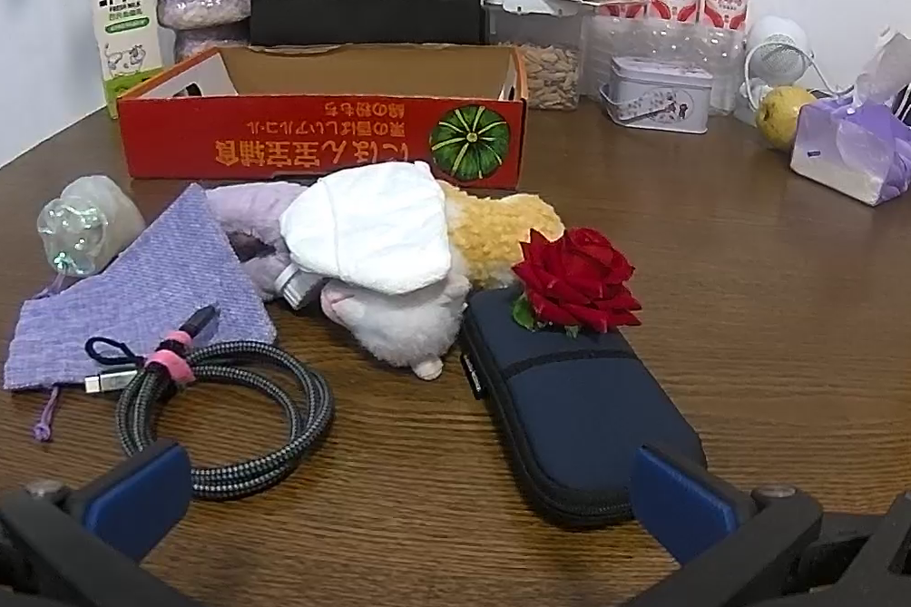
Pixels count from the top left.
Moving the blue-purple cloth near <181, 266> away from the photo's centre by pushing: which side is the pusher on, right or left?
right

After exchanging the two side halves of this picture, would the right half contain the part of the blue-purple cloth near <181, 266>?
yes

